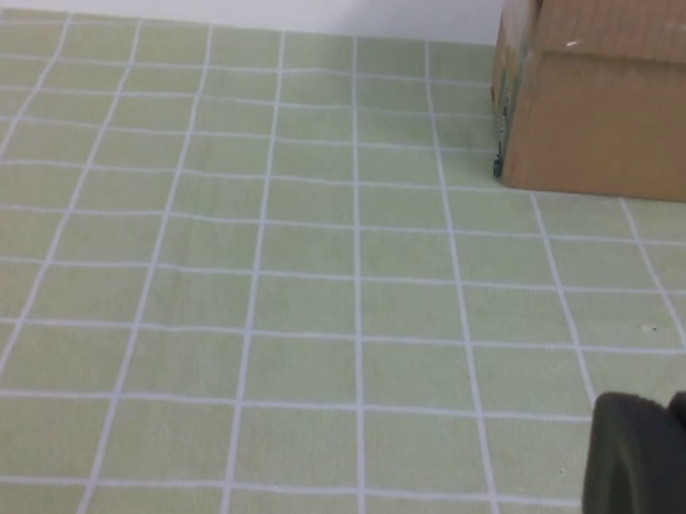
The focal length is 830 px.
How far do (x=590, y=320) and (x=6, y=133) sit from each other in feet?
1.12

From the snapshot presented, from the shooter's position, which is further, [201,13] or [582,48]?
[201,13]

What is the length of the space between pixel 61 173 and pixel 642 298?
12.24 inches

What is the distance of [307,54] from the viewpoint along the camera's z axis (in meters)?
0.58

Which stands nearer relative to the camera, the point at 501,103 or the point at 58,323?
the point at 58,323

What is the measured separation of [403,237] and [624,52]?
0.453 ft

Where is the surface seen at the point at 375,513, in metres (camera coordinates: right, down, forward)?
(0.012, 0.094, 0.304)

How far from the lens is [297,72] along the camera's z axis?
1.851 feet

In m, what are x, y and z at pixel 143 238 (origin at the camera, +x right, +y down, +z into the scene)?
(-0.100, -0.009, 0.421)

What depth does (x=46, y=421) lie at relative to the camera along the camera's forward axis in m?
0.33

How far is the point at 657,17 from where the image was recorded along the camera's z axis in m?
0.39

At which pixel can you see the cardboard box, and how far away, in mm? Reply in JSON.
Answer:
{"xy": [648, 90], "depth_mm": 420}

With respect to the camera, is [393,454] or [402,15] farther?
[402,15]

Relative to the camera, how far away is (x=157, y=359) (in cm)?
35.8

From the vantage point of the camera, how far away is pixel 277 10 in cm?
59.4

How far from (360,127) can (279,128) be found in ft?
0.16

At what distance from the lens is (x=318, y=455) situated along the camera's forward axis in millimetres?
323

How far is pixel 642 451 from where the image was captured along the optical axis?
0.09 m
